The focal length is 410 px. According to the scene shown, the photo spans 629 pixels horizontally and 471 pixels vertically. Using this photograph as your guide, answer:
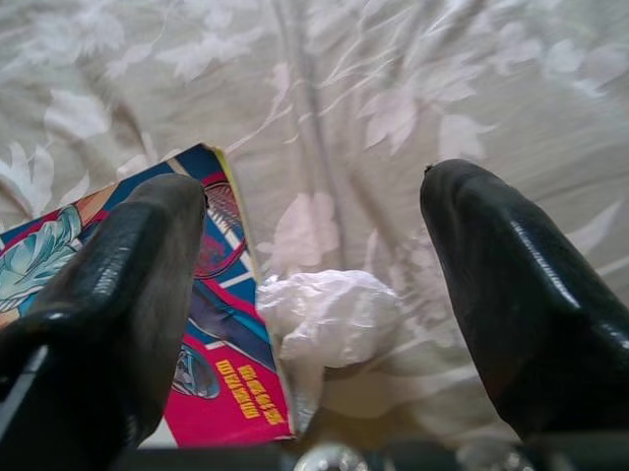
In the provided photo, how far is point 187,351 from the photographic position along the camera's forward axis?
18.8 cm

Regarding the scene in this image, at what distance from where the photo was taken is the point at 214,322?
18.9 cm

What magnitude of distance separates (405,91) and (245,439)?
7.57 inches

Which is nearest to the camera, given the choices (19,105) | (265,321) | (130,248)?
(130,248)

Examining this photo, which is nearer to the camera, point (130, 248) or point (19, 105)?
point (130, 248)

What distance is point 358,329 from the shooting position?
0.547 ft

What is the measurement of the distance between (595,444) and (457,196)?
46mm

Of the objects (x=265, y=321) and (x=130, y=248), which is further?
(x=265, y=321)

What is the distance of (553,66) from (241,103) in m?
0.174

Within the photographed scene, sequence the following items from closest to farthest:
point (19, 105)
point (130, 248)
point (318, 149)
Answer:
point (130, 248), point (318, 149), point (19, 105)

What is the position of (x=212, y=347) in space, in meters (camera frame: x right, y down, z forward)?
(-0.046, 0.051, 0.186)

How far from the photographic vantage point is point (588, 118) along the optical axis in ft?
0.661

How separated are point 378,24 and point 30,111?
0.785ft

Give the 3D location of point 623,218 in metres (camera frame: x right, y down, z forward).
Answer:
(0.138, -0.008, 0.183)

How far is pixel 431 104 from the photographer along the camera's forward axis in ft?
0.729

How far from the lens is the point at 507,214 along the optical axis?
68mm

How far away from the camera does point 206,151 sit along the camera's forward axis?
0.680 ft

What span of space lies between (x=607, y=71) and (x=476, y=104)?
0.216ft

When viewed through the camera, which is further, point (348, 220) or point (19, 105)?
point (19, 105)

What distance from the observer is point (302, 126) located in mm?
233

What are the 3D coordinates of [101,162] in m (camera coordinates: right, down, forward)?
(-0.132, -0.045, 0.251)

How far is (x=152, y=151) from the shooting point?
0.807 feet

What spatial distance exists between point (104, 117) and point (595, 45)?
291 millimetres
